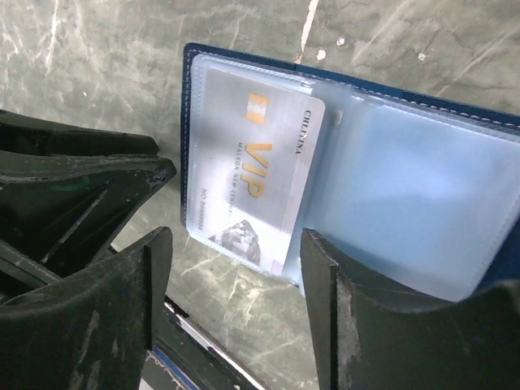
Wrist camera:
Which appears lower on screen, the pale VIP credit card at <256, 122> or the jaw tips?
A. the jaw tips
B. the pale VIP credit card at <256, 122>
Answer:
A.
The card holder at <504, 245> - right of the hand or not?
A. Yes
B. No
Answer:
A.
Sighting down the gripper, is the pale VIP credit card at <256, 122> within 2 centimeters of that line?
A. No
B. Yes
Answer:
A.
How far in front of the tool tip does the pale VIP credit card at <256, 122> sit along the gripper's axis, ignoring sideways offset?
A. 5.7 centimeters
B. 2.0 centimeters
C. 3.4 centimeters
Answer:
C.
